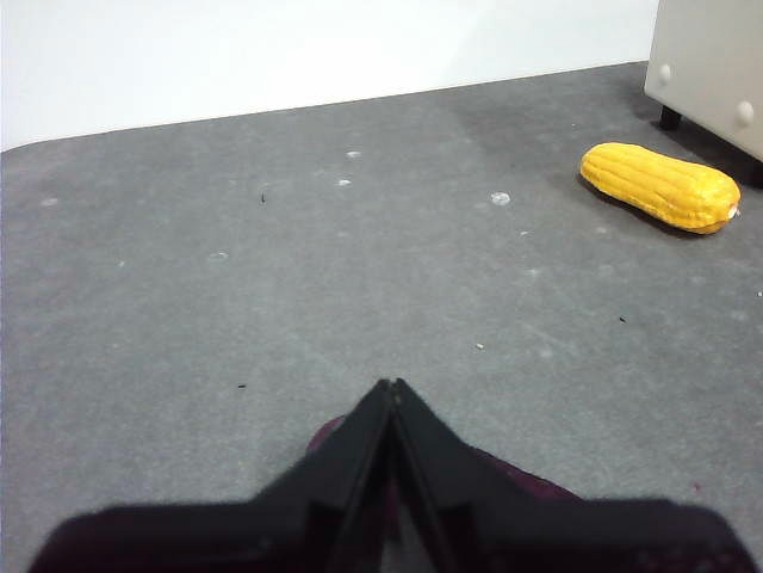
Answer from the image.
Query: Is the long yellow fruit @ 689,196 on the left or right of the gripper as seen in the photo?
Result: Right.
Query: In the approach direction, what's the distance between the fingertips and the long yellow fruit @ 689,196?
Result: About 25.4 centimeters.
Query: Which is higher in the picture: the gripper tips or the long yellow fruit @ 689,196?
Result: The long yellow fruit @ 689,196.
